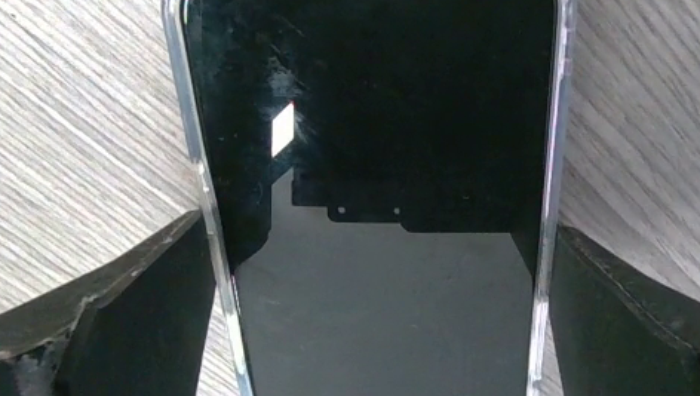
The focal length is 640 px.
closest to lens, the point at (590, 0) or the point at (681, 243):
point at (590, 0)
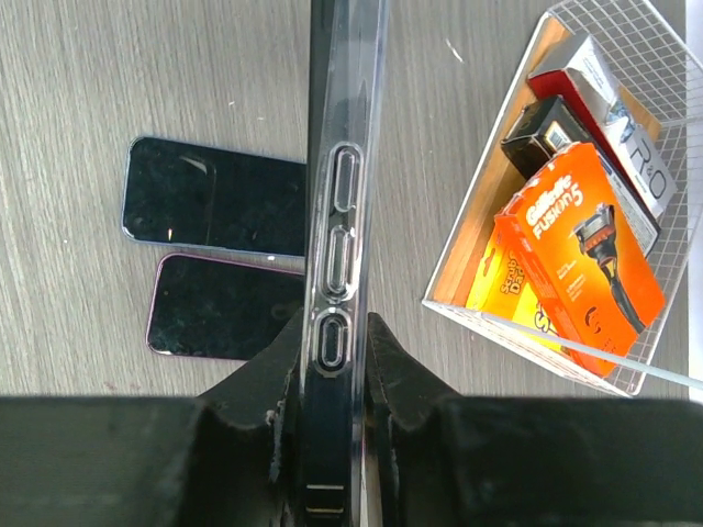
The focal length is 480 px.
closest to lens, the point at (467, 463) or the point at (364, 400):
point at (467, 463)
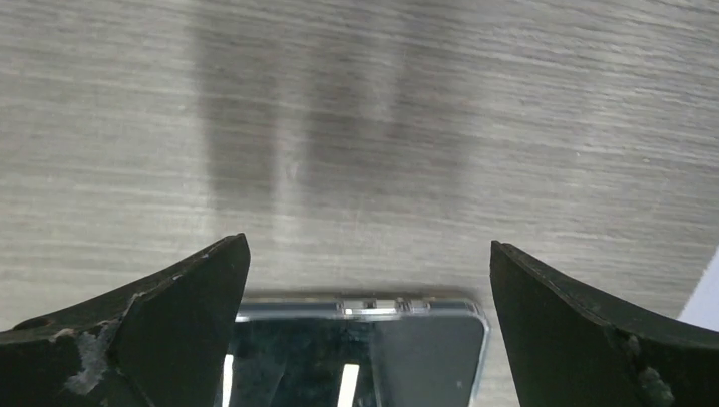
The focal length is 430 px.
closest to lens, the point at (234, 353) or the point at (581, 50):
point at (581, 50)
